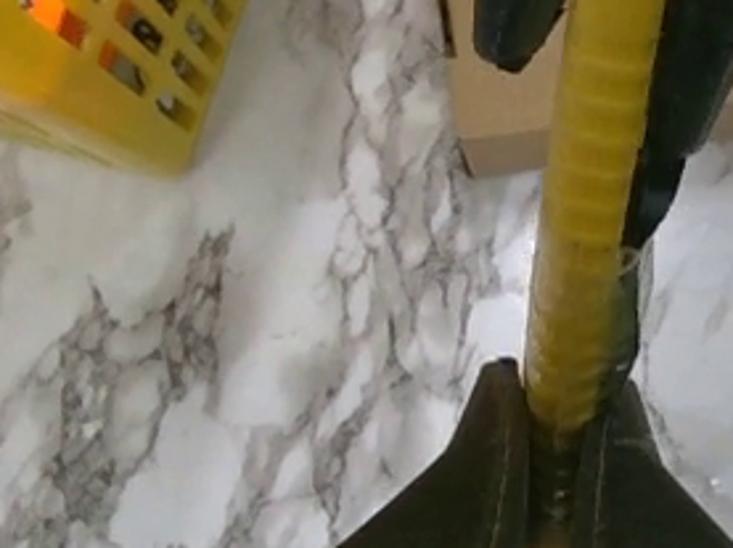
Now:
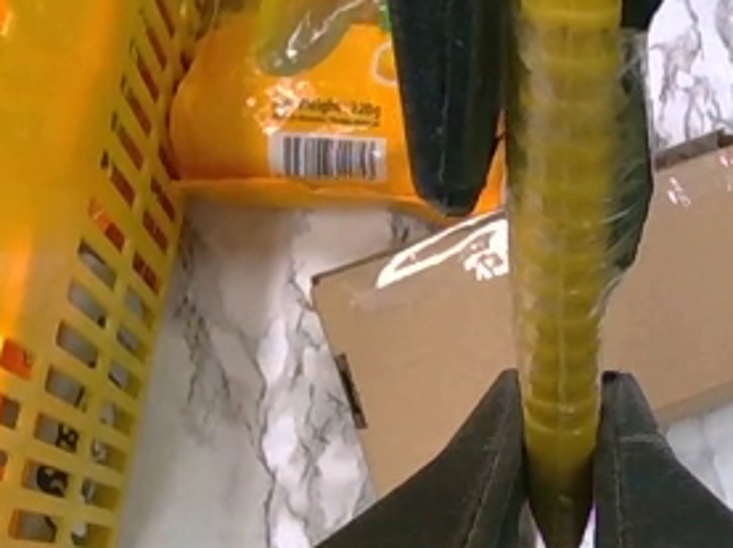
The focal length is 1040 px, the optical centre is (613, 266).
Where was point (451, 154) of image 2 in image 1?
moved
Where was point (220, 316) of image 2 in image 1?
out of view
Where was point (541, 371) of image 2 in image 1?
moved
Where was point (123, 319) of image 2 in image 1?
out of view
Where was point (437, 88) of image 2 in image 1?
moved
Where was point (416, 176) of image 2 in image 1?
moved
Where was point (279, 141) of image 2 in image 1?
out of view
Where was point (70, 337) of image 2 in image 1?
out of view
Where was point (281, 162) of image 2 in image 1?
out of view
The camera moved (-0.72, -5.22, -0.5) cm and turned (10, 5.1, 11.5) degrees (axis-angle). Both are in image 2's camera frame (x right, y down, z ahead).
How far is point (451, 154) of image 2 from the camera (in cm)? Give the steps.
Same point in image 1: it moved, so can't triangulate
Depth ≈ 9.0 cm
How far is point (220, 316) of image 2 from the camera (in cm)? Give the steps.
Same point in image 1: out of view, so can't triangulate
Depth ≈ 44.1 cm
